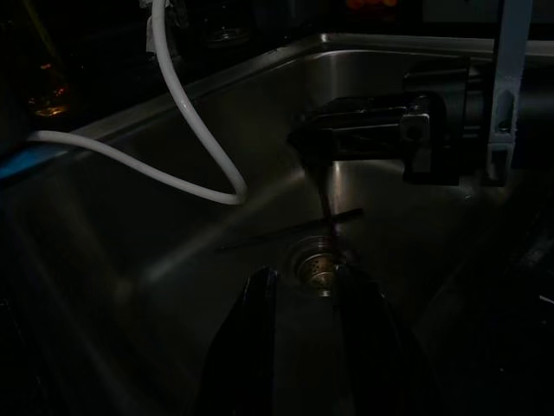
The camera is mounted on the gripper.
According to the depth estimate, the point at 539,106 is 16.1 cm from the camera.
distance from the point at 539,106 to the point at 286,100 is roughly 42.0 cm
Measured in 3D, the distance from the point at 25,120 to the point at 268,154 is 32.2 cm.
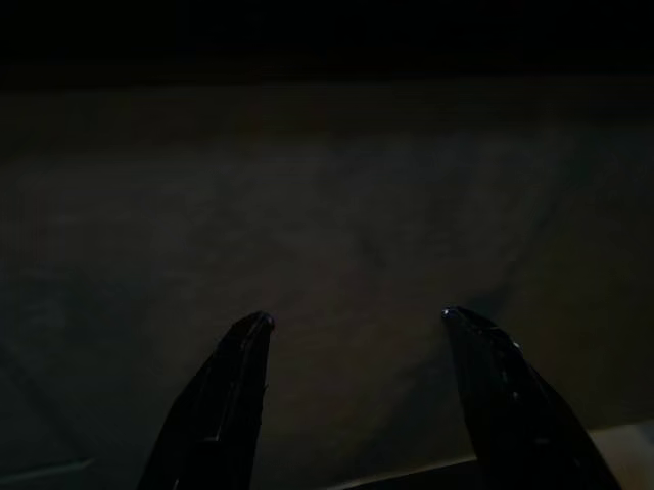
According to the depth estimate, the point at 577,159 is 36.2 cm from the camera.
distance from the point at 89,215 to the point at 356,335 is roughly 29.5 cm
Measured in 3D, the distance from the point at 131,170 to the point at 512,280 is 39.6 cm.
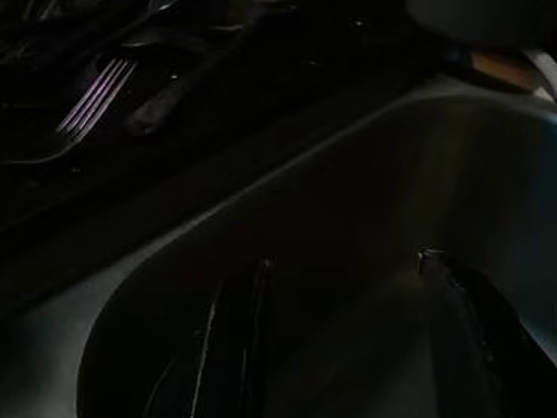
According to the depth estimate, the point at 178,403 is 7.3 cm from the camera.
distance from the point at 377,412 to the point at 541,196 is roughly 19.3 cm
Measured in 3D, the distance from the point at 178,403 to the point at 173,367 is 0.8 cm.
